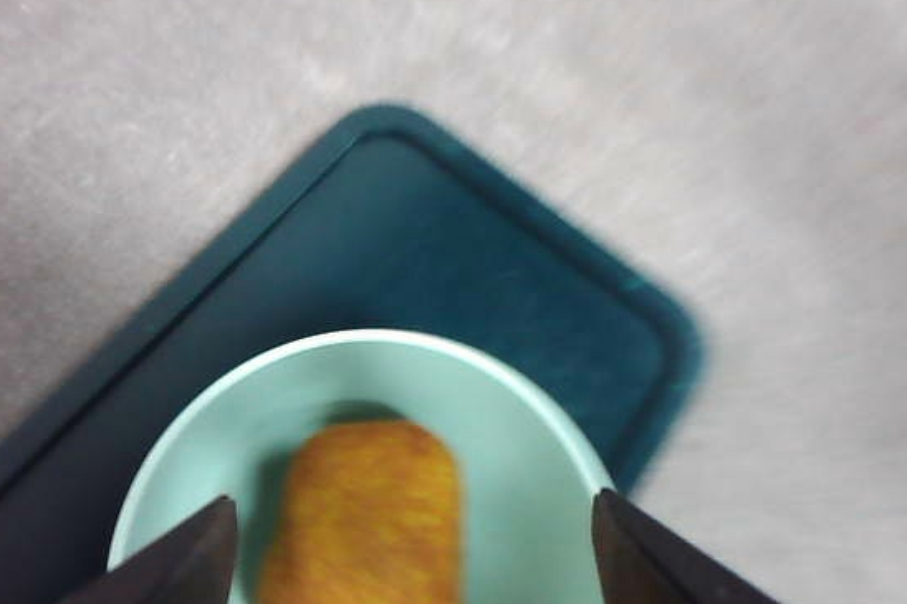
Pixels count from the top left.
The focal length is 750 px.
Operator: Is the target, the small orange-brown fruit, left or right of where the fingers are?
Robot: Left
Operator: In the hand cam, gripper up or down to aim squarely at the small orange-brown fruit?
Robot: Down
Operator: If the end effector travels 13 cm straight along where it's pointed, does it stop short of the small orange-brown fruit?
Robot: No
